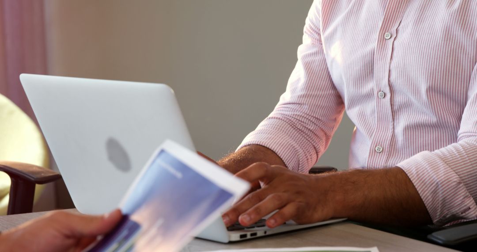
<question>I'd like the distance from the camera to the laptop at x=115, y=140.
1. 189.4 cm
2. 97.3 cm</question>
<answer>2</answer>
